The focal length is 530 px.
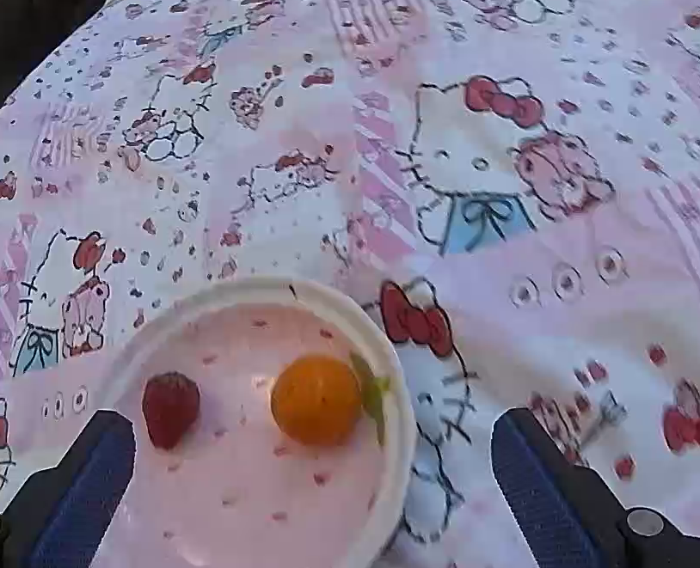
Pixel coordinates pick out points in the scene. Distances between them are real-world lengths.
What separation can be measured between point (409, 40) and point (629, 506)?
13.52 inches

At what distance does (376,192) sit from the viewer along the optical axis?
0.302 metres

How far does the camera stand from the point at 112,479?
3.80 inches

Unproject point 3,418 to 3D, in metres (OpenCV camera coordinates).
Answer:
(-0.256, 0.102, 0.324)

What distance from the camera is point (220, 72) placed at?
0.456 meters

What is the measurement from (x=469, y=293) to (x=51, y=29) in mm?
890

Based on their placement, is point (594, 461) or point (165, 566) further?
point (165, 566)

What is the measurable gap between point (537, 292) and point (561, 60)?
6.77 inches

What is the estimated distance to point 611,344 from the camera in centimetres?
21.4

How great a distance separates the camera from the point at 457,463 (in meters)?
0.225

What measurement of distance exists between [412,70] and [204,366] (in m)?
0.246

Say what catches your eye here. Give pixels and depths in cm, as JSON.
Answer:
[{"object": "red strawberry", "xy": [170, 408], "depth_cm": 27.1}, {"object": "small orange mandarin", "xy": [316, 400], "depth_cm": 23.8}, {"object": "pink cartoon-cat print blanket", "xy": [635, 236], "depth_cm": 22.9}]

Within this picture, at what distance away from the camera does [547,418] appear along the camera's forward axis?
21.7 centimetres

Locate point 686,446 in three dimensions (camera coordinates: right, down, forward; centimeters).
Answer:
(14.3, 6.8, 18.4)

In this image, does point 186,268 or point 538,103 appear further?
point 186,268

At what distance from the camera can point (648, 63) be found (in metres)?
0.280

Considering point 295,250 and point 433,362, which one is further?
point 295,250

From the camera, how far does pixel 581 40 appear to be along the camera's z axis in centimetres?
31.1
